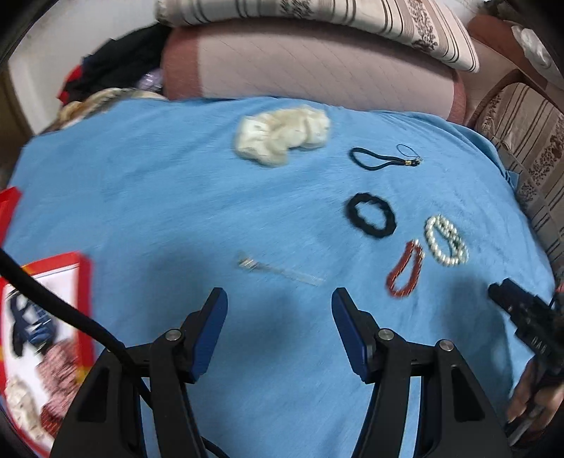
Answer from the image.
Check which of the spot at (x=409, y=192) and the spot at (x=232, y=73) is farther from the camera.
the spot at (x=232, y=73)
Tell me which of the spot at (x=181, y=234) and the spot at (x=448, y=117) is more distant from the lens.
the spot at (x=448, y=117)
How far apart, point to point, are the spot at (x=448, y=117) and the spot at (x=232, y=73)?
21.8 inches
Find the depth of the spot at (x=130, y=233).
7.5 inches
